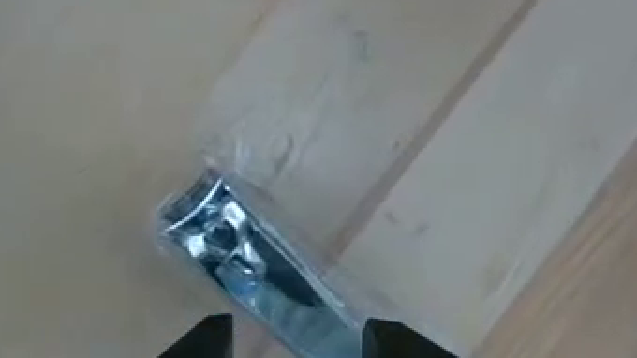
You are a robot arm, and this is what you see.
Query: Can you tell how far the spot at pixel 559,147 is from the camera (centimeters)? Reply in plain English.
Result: 14.9 centimetres.
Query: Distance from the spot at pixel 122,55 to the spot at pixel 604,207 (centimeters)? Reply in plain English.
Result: Just about 11.8 centimetres.
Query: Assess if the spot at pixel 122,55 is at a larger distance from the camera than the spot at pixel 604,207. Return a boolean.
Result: false
